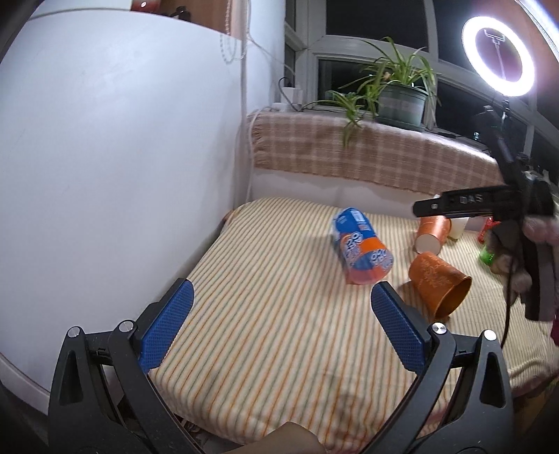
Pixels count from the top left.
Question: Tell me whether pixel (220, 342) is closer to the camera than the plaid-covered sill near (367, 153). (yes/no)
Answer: yes

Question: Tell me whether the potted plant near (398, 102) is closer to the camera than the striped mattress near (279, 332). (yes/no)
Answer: no

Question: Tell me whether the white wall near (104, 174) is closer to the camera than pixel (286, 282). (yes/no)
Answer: yes

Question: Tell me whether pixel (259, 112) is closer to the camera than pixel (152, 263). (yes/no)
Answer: no

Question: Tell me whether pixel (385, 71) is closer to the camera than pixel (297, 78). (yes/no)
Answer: yes

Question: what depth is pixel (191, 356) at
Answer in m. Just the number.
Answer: 0.186

